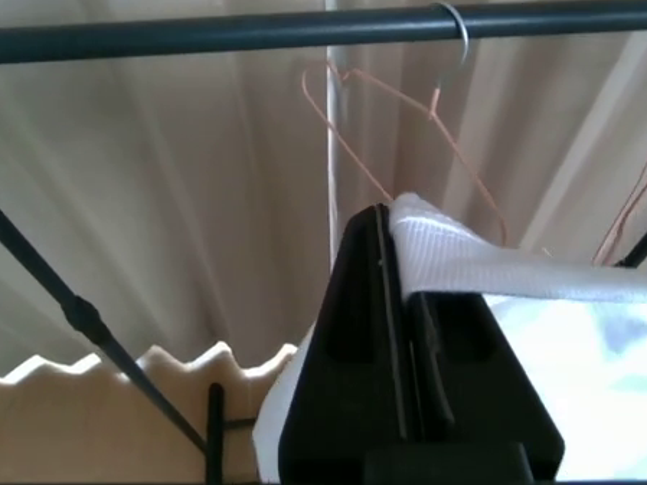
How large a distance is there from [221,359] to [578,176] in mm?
1114

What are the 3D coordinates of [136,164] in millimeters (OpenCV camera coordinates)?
(-299, -125, 776)

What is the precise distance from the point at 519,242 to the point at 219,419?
3.056 feet

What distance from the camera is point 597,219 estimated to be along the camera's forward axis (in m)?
0.98

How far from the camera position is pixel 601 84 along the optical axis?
658 millimetres

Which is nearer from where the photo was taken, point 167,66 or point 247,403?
point 167,66

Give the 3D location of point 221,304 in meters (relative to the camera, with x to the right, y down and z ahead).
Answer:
(-0.237, 0.144, 1.118)

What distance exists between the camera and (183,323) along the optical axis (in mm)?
1251

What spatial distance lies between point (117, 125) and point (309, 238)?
0.41 m

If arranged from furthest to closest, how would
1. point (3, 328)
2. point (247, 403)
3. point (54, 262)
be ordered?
1. point (247, 403)
2. point (3, 328)
3. point (54, 262)

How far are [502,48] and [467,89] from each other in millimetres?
71

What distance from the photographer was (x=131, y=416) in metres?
1.38

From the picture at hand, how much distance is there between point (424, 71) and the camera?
2.188 feet

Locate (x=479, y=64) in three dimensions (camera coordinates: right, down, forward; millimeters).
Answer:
(216, -248, 636)

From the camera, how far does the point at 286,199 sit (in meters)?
0.87

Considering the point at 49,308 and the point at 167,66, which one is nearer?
the point at 167,66

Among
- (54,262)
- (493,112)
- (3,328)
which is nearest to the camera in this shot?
(493,112)

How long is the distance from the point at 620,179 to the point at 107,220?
97.8 cm

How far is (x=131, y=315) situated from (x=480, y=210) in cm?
87.2

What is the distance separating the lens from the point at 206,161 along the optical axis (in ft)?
2.54

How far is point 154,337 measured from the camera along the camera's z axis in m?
1.31

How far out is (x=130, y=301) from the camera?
113.5 cm

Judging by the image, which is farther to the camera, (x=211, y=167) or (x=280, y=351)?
(x=280, y=351)
